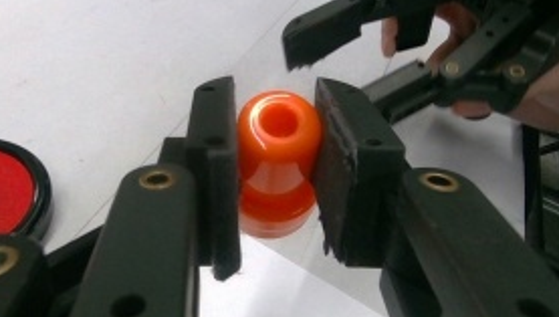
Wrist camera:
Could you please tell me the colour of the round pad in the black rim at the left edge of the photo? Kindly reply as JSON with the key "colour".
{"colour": "red"}
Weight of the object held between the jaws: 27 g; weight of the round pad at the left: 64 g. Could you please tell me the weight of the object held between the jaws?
The object held between the jaws weighs 27 g.
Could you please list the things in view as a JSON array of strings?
["glossy orange object", "black gripper jaws", "second black gripper", "person's hand", "red round pad with a black rim", "white sheet", "pale tabletop"]
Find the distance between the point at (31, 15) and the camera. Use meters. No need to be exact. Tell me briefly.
Close to 0.27m.
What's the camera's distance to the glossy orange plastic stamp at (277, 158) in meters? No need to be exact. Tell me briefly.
0.10m from the camera.
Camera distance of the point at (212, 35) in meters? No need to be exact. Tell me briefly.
0.31m or so.
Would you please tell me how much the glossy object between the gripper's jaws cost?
I'm sorry, but I can't tell its price from the photo.
